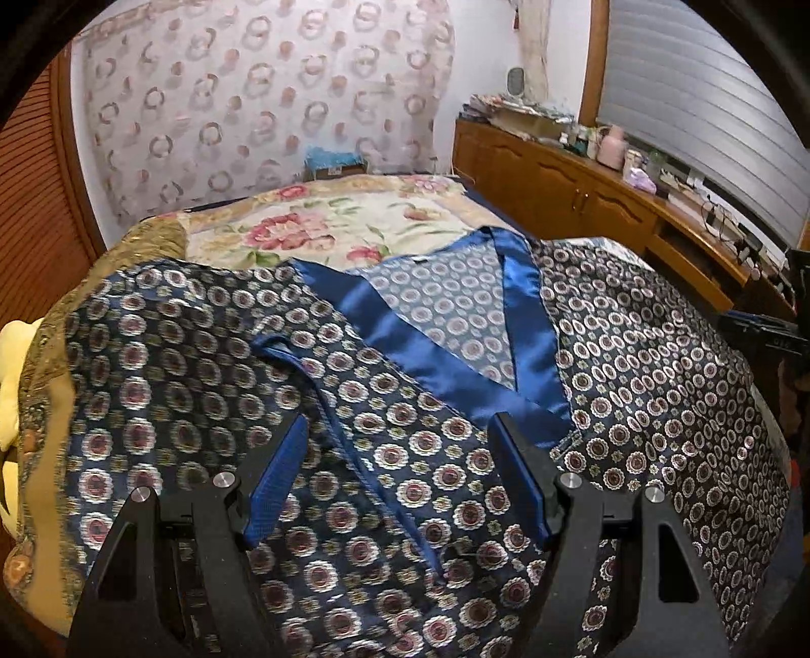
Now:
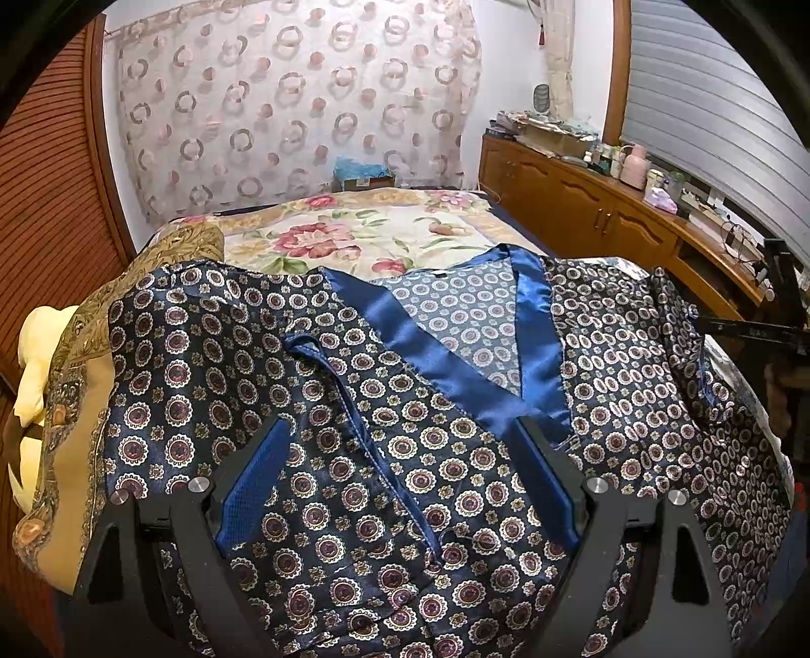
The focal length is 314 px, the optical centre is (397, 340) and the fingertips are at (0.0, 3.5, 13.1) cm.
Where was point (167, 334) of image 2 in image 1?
[122, 347]
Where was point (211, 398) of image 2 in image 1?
[174, 417]
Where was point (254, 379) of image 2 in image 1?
[222, 390]
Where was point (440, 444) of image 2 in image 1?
[433, 449]
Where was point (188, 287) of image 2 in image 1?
[145, 290]
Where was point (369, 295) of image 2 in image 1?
[344, 287]
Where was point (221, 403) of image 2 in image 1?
[186, 422]
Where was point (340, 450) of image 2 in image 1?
[321, 464]
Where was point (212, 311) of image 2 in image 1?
[172, 316]
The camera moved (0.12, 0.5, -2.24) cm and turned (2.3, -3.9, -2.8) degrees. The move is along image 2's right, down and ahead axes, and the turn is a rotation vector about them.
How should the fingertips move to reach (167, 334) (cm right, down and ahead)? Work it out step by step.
Same point in image 1: (122, 347)
Lens distortion: large, but it has little effect on this depth
Without the rotation = (122, 347) rotated by (-2.3, 3.9, 2.8) degrees = (157, 347)
Shift in y = 347 - 334 = 13 px
Pixels from centre = 347 - 340 = 7 px
Depth = (focal length × move down - pixels from centre × move ahead) / shift = (314 × 0.5 - 7 × (-2.24)) / 13 = (157 - (-15.68)) / 13 = 172.68 / 13 = 13.3 cm
Right of the camera ≈ -12.1 cm
Down from the camera ≈ -0.3 cm
From the fingertips = (right, down, depth) - fingertips = (-12.1, -0.3, 13.3) - (0.0, 3.5, 13.1) = (-12.1, -3.8, 0.2) cm
Would closing now pinch that exact spot? no
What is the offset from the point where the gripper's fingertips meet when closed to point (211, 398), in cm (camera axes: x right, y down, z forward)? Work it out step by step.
Same point in image 1: (174, 417)
Lens distortion: too large to triangulate
Depth ≈ 14.1 cm
Right of the camera ≈ -9.7 cm
Down from the camera ≈ 3.0 cm
From the fingertips = (right, down, depth) - fingertips = (-9.7, 3.0, 14.1) - (0.0, 3.5, 13.1) = (-9.7, -0.5, 1.0) cm
Would closing now pinch that exact spot? no
